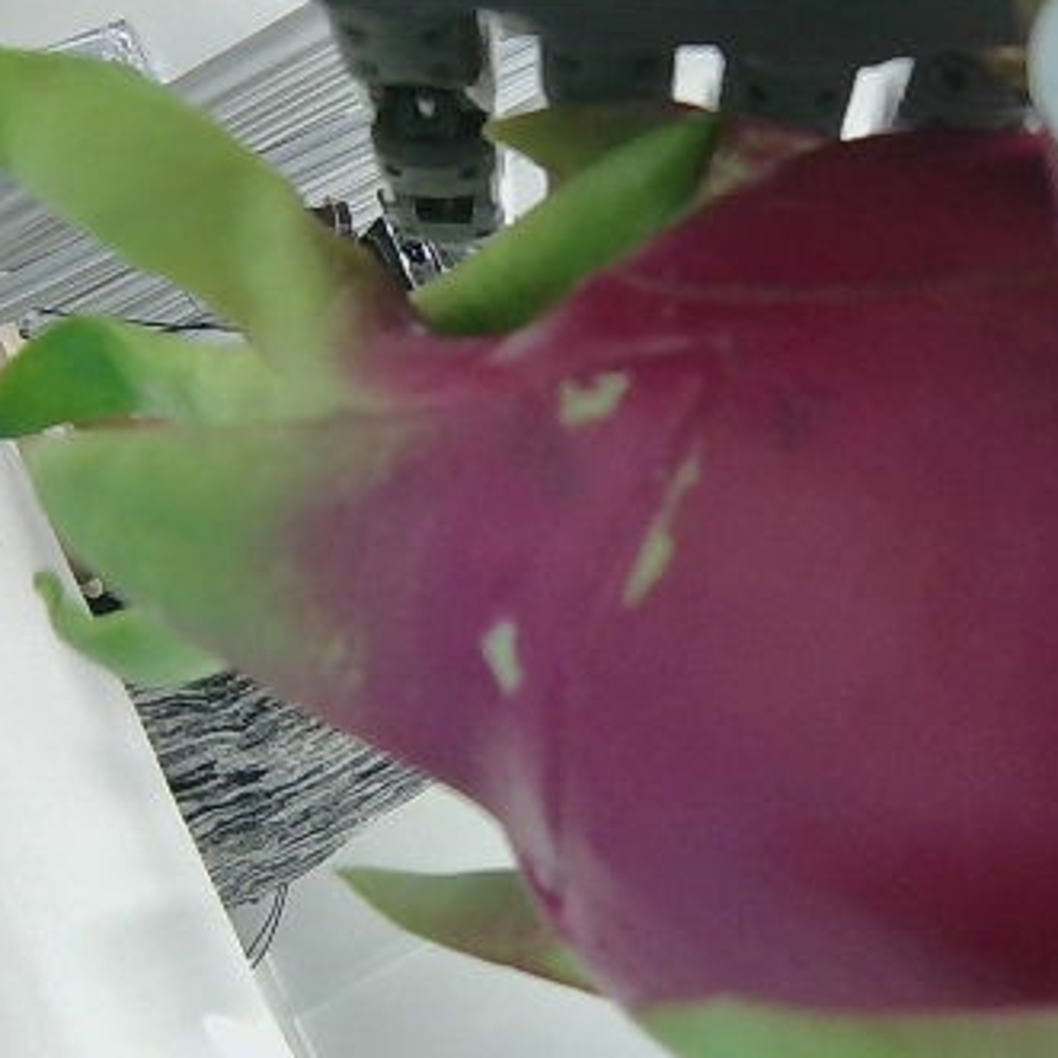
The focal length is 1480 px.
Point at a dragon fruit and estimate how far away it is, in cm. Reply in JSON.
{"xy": [755, 529], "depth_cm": 9.7}
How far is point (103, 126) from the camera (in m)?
0.141
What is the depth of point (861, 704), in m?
0.093
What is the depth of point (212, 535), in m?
0.123
